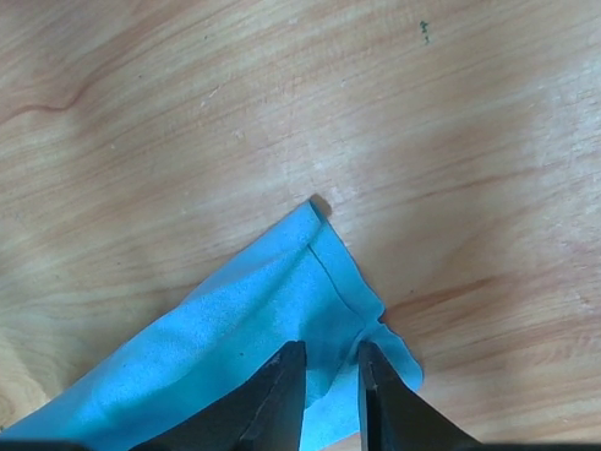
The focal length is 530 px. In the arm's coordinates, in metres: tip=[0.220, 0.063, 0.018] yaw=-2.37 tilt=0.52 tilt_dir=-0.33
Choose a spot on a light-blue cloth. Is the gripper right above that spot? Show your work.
Light-blue cloth: at (289, 293)
Where the gripper would land: (330, 356)
Offset right in the picture ~ -0.011 m
Offset up in the picture ~ 0.019 m
Picture right, in the arm's axes = (cos(yaw), sin(yaw)) = (cos(-2.37), sin(-2.37)) = (-0.717, -0.697)
Picture up, in the arm's axes = (-sin(yaw), cos(yaw)) = (0.697, -0.717)
Move = offset right * picture right + offset up * picture up = -0.011 * (-0.717, -0.697) + 0.019 * (0.697, -0.717) = (0.021, -0.006) m
Target = tip + move = (0.220, 0.063) + (0.021, -0.006) = (0.241, 0.057) m
Length of the move = sqrt(0.021**2 + (-0.006)**2) = 0.022 m
Lined up (within 0.02 m)? 0.022 >= 0.02, so no
